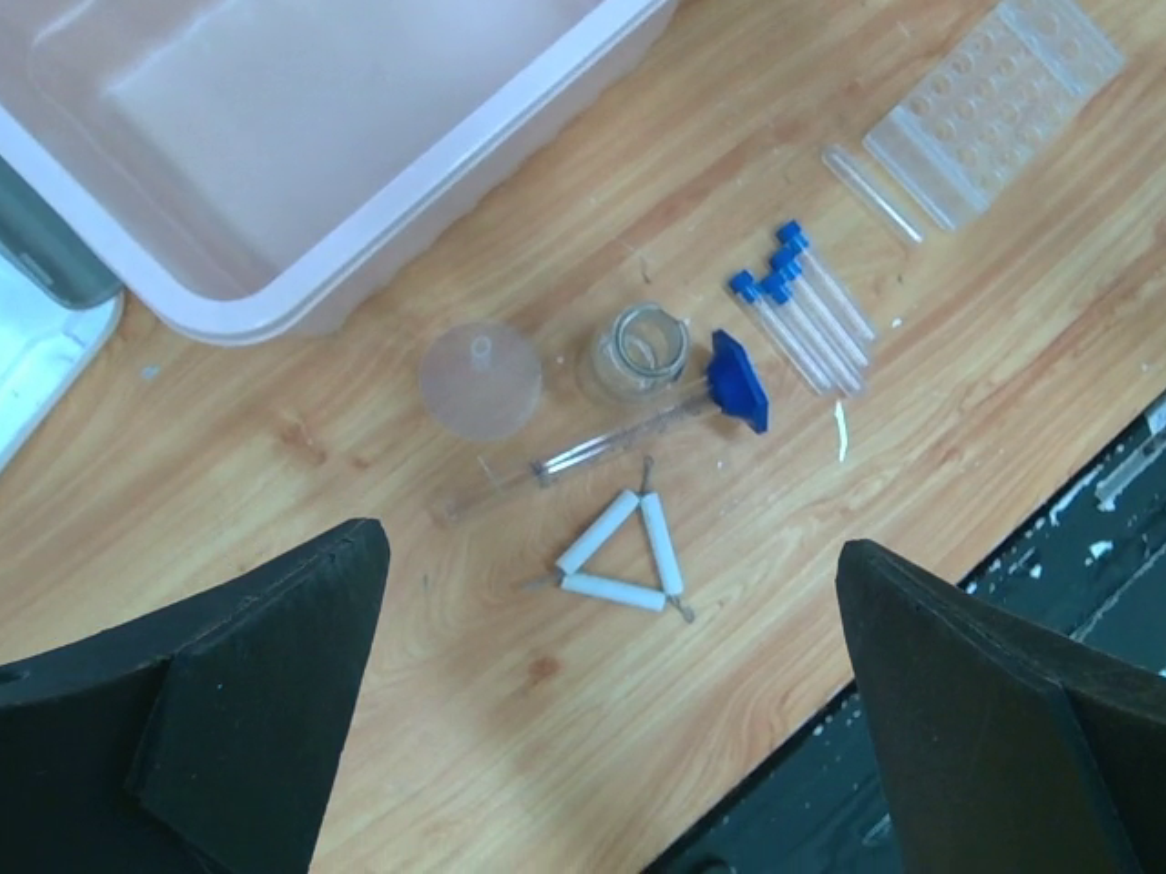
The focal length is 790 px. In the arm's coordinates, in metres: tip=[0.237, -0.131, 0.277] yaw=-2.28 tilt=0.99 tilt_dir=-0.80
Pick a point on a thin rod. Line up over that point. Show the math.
Thin rod: at (598, 450)
Where the gripper would land: (542, 535)
Gap right in the image ≈ 0.028 m
Gap up in the image ≈ 0.045 m
Image right, in the arm's axes = (cos(yaw), sin(yaw)) = (cos(-2.28), sin(-2.28)) = (-0.651, -0.759)
Image up, in the arm's axes = (-sin(yaw), cos(yaw)) = (0.759, -0.651)
Move = gap right × image right + gap up × image up = 0.028 × (-0.651, -0.759) + 0.045 × (0.759, -0.651) = (0.016, -0.051) m
New position = tip + move = (0.237, -0.131) + (0.016, -0.051) = (0.253, -0.182) m
Distance to move = √(0.016² + (-0.051)²) = 0.053 m
Lined up before the move (within 0.02 m)? 0.053 ≥ 0.02, so no
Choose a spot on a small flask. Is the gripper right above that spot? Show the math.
Small flask: at (638, 352)
Where the gripper would land: (542, 535)
Gap right in the image ≈ 0.037 m
Gap up in the image ≈ 0.082 m
Image right, in the arm's axes = (cos(yaw), sin(yaw)) = (cos(-2.28), sin(-2.28)) = (-0.651, -0.759)
Image up, in the arm's axes = (-sin(yaw), cos(yaw)) = (0.759, -0.651)
Move = gap right × image right + gap up × image up = 0.037 × (-0.651, -0.759) + 0.082 × (0.759, -0.651) = (0.038, -0.081) m
New position = tip + move = (0.237, -0.131) + (0.038, -0.081) = (0.275, -0.212) m
Distance to move = √(0.038² + (-0.081)²) = 0.089 m
Lined up (within 0.02 m)? 0.089 ≥ 0.02, so no
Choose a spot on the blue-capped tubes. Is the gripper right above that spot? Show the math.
Blue-capped tubes: at (798, 310)
Where the gripper would land: (542, 535)
Gap right in the image ≈ 0.140 m
Gap up in the image ≈ 0.128 m
Image right, in the arm's axes = (cos(yaw), sin(yaw)) = (cos(-2.28), sin(-2.28)) = (-0.651, -0.759)
Image up, in the arm's axes = (-sin(yaw), cos(yaw)) = (0.759, -0.651)
Move = gap right × image right + gap up × image up = 0.140 × (-0.651, -0.759) + 0.128 × (0.759, -0.651) = (0.006, -0.190) m
New position = tip + move = (0.237, -0.131) + (0.006, -0.190) = (0.243, -0.321) m
Distance to move = √(0.006² + (-0.190)²) = 0.190 m
Lined up (within 0.02 m)? 0.190 ≥ 0.02, so no
